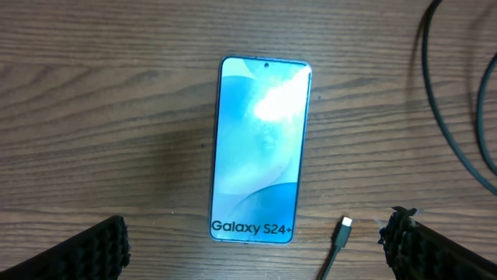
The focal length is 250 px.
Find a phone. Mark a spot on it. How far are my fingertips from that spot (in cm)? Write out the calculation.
Where the fingertips would meet: pixel (246, 230), depth ~ 9.5 cm
Phone: pixel (265, 84), depth ~ 20.6 cm
Ahead = object depth - fingertip depth = 20.6 - 9.5 = 11.1 cm
Right of the fingertips ~ 1.4 cm
Down from the fingertips ~ -7.9 cm
Total distance = sqrt(ahead**2 + right**2 + down**2) = sqrt(11.1**2 + 1.4**2 + (-7.9)**2) = 13.7 cm
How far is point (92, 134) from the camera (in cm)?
21.2
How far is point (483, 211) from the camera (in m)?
0.239
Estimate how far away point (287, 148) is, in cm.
21.3
